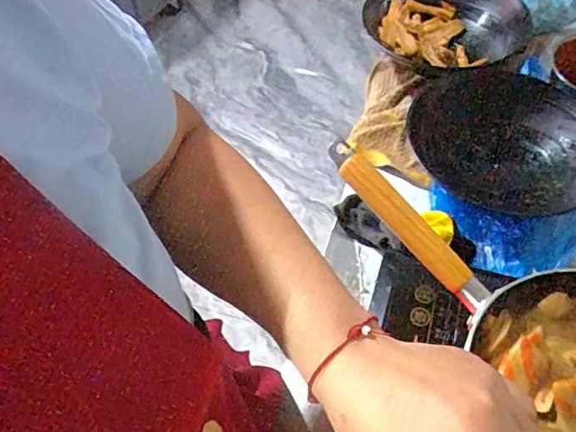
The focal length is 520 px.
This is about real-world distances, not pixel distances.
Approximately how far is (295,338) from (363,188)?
19.3 centimetres

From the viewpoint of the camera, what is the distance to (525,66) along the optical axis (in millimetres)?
668

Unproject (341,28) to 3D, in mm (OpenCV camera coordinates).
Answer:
(268, -917, 2549)

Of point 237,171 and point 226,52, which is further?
point 226,52

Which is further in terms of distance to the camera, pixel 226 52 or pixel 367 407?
pixel 226 52

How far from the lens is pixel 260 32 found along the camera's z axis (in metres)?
2.66

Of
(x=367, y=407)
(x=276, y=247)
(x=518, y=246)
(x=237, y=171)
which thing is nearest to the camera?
(x=367, y=407)

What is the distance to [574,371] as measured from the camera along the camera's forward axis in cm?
36.6

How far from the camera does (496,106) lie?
0.66 meters

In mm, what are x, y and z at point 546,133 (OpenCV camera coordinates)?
(321, -103, 618)

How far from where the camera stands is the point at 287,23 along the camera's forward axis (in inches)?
104.16

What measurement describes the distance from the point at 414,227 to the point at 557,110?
33.8 cm

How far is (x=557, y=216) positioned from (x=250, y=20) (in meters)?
2.49

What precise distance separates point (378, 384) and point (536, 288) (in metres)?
0.23

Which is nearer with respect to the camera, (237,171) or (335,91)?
(237,171)

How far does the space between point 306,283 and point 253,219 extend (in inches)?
2.07

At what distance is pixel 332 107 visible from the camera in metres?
2.08

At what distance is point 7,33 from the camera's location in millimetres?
201

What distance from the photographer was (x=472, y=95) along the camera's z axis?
68.0cm

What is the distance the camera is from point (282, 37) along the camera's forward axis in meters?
2.58

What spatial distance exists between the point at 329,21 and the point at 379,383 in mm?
2635

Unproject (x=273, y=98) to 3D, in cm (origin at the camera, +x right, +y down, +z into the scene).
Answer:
(-5.3, -47.2, 211.7)

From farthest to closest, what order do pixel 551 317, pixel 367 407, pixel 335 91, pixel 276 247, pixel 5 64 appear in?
pixel 335 91, pixel 551 317, pixel 276 247, pixel 367 407, pixel 5 64
